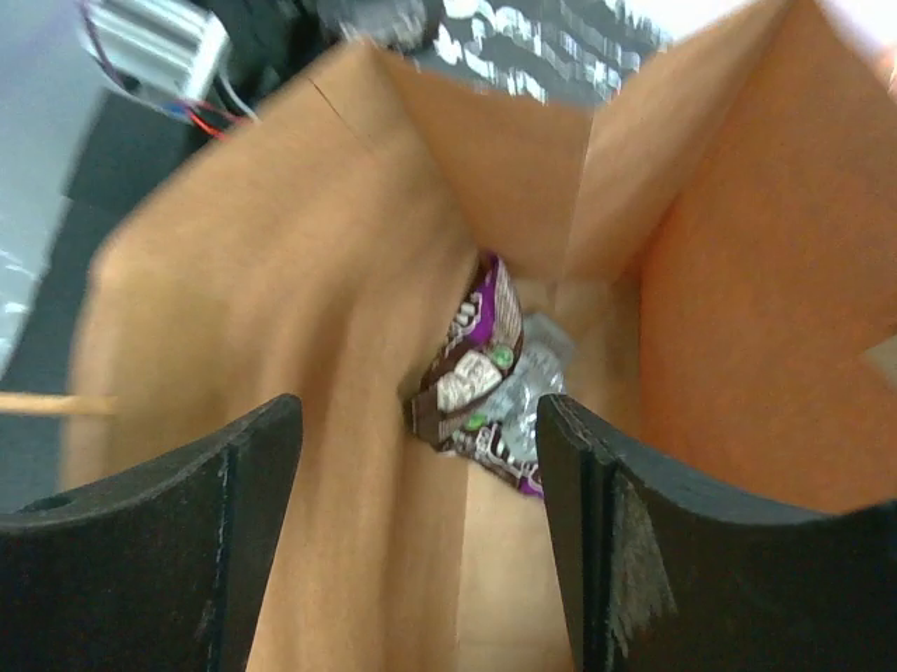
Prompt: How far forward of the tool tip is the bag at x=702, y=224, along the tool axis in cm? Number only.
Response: 12.1

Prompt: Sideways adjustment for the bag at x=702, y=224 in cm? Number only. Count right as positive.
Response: +12.9

